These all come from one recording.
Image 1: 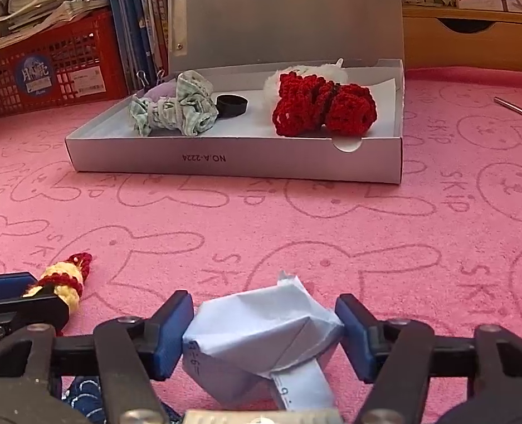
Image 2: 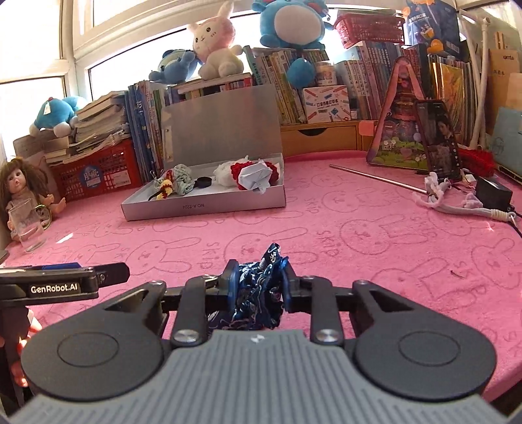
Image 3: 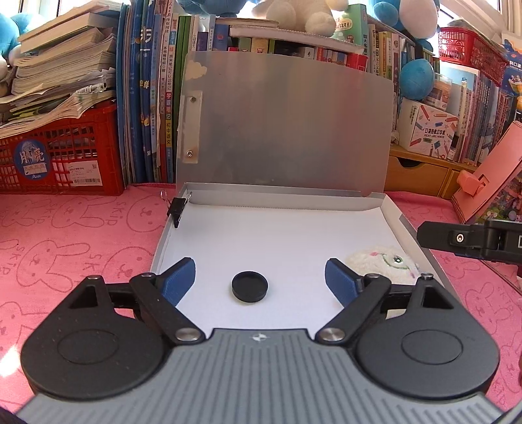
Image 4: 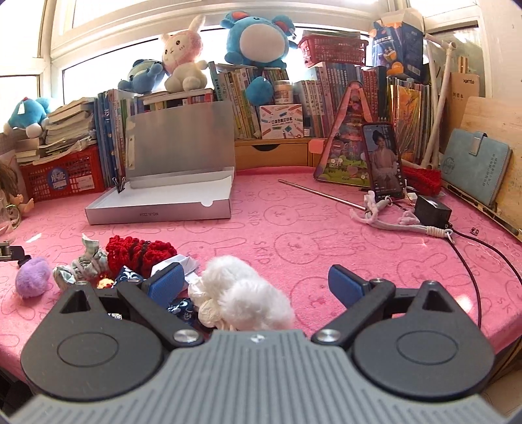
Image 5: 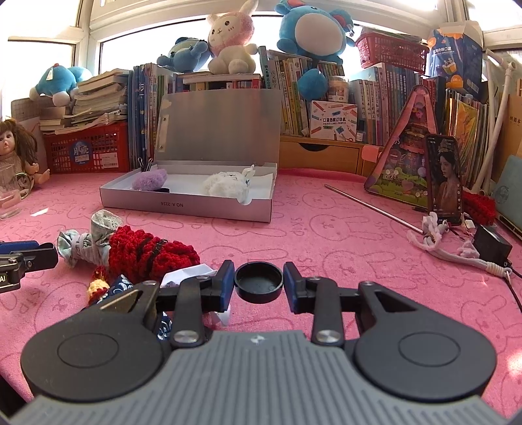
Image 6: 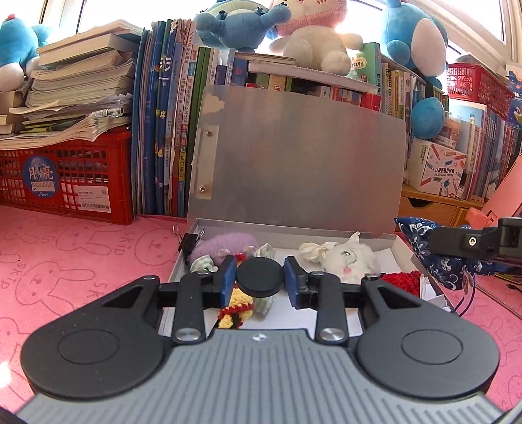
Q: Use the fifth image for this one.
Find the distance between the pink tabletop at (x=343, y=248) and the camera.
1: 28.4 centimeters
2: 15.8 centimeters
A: 1: 28.4 centimeters
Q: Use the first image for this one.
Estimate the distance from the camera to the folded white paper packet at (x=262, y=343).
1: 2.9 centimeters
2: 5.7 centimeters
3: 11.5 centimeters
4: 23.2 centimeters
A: 3: 11.5 centimeters
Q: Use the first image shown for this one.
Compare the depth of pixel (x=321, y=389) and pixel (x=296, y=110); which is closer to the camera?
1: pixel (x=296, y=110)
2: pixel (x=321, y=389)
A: 2: pixel (x=321, y=389)
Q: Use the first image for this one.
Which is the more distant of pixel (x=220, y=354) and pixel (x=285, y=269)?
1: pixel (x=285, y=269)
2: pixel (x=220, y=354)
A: 1: pixel (x=285, y=269)
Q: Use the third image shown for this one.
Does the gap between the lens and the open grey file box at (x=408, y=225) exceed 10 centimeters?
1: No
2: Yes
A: 2: Yes
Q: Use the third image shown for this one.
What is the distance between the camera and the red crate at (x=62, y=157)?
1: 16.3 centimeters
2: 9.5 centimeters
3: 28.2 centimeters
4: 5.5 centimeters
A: 3: 28.2 centimeters
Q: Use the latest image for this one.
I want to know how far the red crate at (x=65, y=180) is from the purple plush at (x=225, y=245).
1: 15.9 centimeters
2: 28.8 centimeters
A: 2: 28.8 centimeters
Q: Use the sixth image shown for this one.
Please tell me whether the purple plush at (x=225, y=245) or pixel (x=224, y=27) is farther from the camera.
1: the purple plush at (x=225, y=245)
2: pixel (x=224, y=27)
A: 2: pixel (x=224, y=27)
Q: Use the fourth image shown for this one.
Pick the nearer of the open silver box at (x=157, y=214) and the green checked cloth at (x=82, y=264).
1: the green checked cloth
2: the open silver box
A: 1: the green checked cloth
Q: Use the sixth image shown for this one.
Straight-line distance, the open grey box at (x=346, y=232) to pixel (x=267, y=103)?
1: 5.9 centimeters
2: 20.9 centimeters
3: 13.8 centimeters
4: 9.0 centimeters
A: 2: 20.9 centimeters
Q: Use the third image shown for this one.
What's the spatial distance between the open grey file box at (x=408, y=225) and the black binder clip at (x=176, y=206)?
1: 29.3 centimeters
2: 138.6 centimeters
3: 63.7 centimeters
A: 1: 29.3 centimeters
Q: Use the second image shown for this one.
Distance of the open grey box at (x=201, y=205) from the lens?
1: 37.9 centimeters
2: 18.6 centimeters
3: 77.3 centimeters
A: 1: 37.9 centimeters
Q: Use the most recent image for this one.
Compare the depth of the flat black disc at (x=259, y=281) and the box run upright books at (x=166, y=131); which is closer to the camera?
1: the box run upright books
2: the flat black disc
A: 2: the flat black disc
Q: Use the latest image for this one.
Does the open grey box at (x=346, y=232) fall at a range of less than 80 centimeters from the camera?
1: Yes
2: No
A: 1: Yes
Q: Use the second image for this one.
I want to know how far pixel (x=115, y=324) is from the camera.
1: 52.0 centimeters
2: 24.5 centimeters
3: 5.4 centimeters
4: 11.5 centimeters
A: 3: 5.4 centimeters
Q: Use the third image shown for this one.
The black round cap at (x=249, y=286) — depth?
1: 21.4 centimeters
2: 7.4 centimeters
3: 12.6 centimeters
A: 1: 21.4 centimeters
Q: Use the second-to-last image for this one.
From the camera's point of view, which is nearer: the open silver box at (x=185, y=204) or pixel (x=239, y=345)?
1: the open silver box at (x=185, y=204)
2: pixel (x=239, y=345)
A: 2: pixel (x=239, y=345)
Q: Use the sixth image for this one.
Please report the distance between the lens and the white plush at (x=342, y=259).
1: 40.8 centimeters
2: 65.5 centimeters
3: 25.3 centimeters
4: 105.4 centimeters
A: 3: 25.3 centimeters
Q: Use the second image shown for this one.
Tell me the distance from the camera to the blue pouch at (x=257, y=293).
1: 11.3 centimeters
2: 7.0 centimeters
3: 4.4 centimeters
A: 1: 11.3 centimeters
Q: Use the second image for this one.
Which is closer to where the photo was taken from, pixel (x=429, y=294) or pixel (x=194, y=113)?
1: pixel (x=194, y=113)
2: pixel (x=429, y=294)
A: 2: pixel (x=429, y=294)
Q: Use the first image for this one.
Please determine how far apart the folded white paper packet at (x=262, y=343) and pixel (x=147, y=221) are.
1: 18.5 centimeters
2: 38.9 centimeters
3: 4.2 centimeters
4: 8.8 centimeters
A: 1: 18.5 centimeters
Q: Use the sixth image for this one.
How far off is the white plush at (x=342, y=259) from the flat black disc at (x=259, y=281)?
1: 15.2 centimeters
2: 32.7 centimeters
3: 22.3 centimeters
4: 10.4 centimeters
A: 1: 15.2 centimeters
